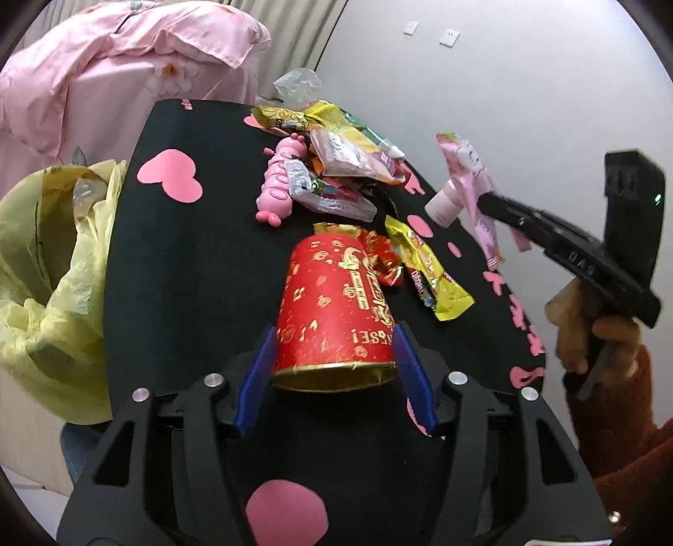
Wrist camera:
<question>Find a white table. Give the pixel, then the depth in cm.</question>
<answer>I can't answer that: there isn't a white table in the photo.</answer>
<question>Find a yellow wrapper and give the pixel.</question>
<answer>429,272</answer>
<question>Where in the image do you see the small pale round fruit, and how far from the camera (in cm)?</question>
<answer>This photo doesn't show any small pale round fruit.</answer>
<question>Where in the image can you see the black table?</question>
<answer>189,260</answer>
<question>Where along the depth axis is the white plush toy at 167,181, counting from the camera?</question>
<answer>I can't spot any white plush toy.</answer>
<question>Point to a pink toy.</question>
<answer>280,186</answer>
